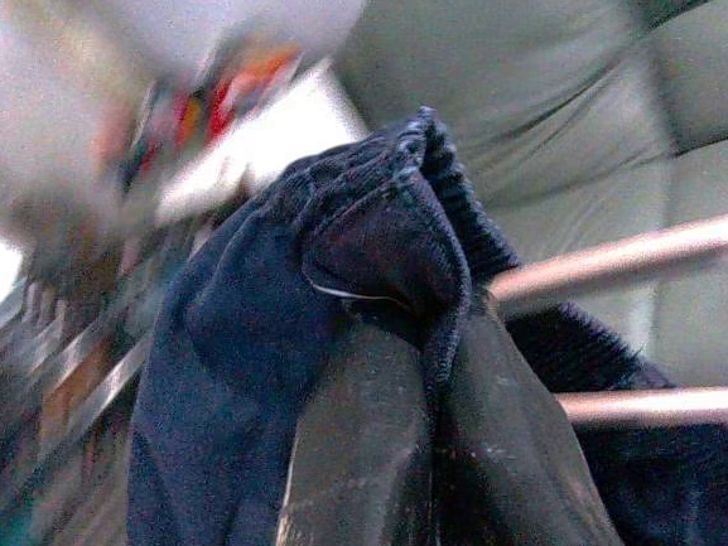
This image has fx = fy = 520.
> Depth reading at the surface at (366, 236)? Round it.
Around 8 centimetres.
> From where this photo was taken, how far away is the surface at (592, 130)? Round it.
Somewhere near 90 centimetres.
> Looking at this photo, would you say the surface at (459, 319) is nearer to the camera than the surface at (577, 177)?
yep
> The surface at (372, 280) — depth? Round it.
Depth: 8 centimetres.
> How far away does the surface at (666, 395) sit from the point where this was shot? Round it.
Maybe 10 centimetres.
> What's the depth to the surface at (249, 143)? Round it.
Looks like 97 centimetres.
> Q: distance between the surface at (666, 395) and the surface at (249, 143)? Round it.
Close to 95 centimetres.
